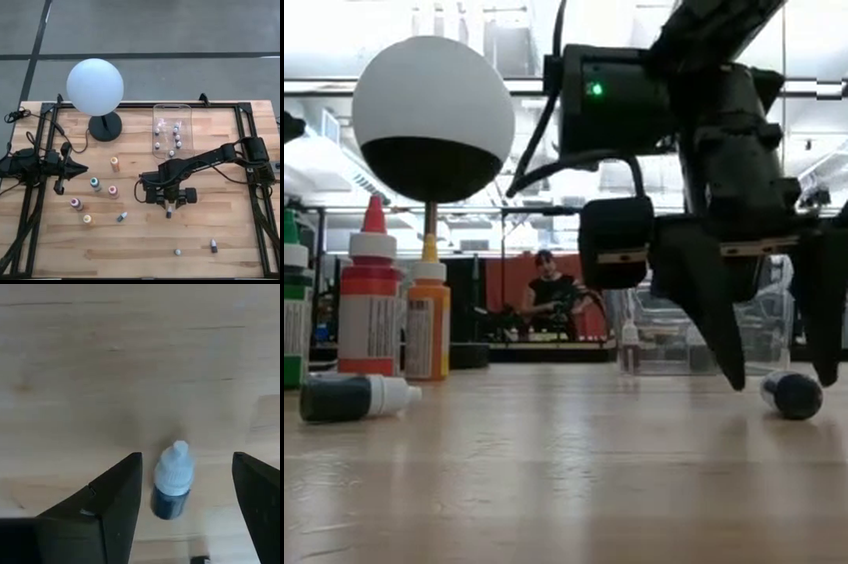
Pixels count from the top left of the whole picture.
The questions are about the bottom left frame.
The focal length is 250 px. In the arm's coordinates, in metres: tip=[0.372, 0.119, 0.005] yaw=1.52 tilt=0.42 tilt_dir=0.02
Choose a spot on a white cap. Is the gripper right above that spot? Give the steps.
White cap: at (172, 490)
Going straight down, the gripper lands at: (193, 462)
Offset right in the picture ≈ -0.009 m
Offset up in the picture ≈ -0.011 m
Picture right, in the arm's axes = (cos(yaw), sin(yaw)) = (cos(1.52), sin(1.52)) = (0.051, 0.999)
Picture up, in the arm's axes = (-sin(yaw), cos(yaw)) = (-0.999, 0.051)
Move = offset right * picture right + offset up * picture up = -0.009 * (0.051, 0.999) + (-0.011) * (-0.999, 0.051) = (0.011, -0.010) m
Target = tip + move = (0.372, 0.119) + (0.011, -0.010) = (0.383, 0.109) m
Distance to move = sqrt(0.011^2 + (-0.010)^2) = 0.015 m
Lined up (within 0.02 m)? 0.015 < 0.02, so yes
